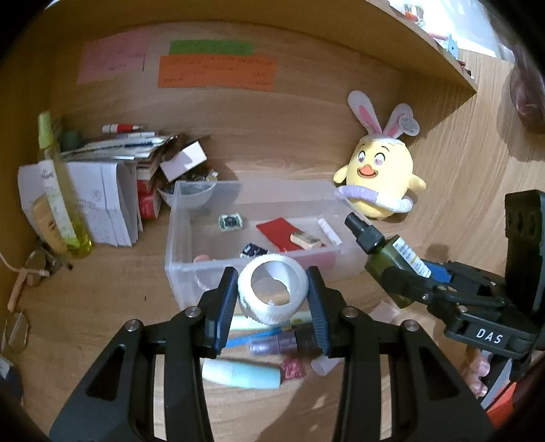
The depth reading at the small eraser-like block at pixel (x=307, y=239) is 281 mm.
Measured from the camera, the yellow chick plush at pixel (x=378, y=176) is 359 mm away.
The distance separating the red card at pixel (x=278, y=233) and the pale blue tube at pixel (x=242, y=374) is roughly 217 mm.
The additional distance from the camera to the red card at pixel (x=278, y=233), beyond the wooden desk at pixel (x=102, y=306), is 153 mm.
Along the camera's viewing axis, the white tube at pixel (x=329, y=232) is 345 mm out.
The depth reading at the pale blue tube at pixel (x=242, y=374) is 149 mm.
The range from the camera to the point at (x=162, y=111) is 300 mm.
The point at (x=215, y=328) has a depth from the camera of 72 mm.
